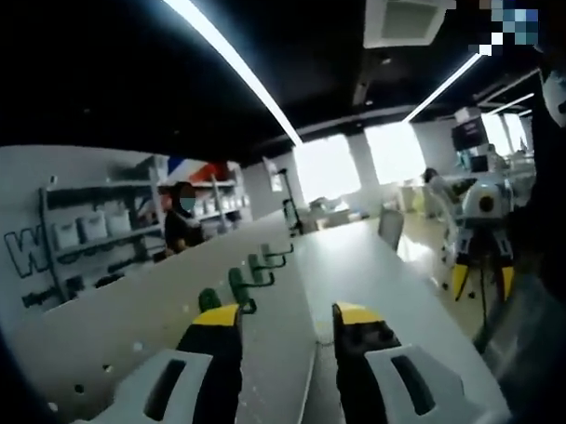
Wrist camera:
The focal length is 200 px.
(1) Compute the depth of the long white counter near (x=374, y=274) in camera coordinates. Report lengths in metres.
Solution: 0.74 m
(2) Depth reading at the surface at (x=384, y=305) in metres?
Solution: 0.51 m
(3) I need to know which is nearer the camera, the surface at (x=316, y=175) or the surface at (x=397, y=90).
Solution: the surface at (x=397, y=90)
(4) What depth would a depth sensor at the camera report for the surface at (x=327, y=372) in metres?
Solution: 0.33 m
